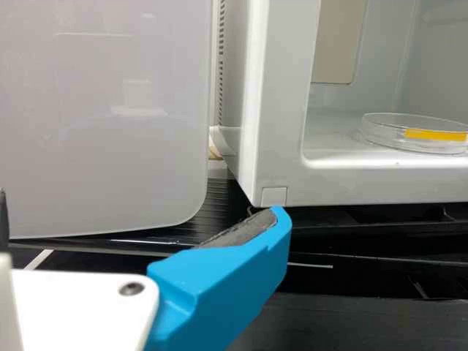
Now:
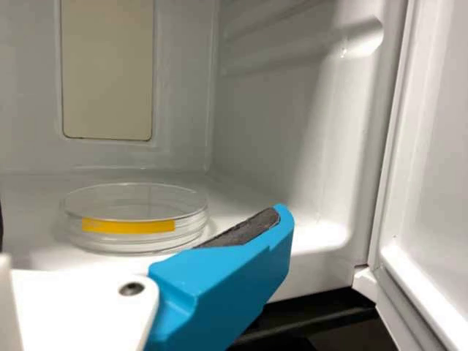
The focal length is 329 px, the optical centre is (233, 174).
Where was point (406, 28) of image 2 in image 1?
out of view
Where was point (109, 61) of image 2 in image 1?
[330, 19]
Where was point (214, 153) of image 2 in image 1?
[401, 95]
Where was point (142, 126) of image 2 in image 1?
[347, 72]
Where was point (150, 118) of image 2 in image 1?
[353, 65]
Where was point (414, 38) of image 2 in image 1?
out of view
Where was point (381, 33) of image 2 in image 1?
out of view
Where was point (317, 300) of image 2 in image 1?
out of view
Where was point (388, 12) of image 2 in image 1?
out of view
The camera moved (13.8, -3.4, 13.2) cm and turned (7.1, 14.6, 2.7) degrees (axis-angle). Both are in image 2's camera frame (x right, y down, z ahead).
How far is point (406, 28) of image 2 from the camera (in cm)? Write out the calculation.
In image 1: out of view, so can't triangulate
Depth ≈ 17.2 cm
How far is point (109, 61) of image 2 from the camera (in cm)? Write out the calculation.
In image 1: (330, 19)
Lens distortion: small
With the camera's turn undone = (330, 19) rotated by (-7.1, -14.6, -2.7) degrees = (235, 69)
Parallax in x = 235 − 109 = 126 px
Pixels from centre = 235 − 233 = 2 px
Depth = (focal length × move right − pixels from centre × move ahead) ÷ parallax = (329 × 13.8 − 2 × 13.2) ÷ 126 = (4540.2 − 26.4) ÷ 126 = 4513.8 ÷ 126 = 35.8 cm
